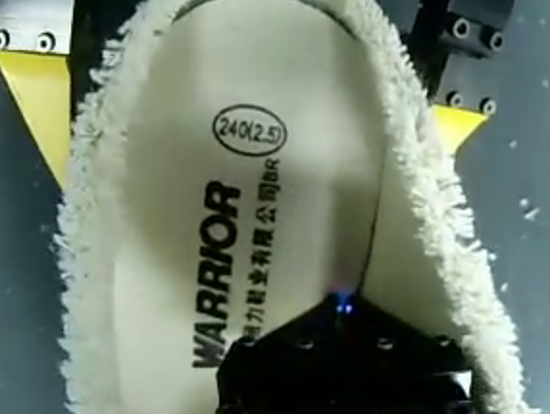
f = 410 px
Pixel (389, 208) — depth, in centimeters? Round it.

10 cm

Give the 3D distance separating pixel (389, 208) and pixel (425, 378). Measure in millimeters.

42 mm

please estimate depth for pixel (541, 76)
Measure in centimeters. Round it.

14 cm

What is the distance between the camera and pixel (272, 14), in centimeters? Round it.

9 cm

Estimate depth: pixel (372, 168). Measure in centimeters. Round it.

10 cm

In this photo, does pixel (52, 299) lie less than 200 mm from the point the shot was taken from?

yes

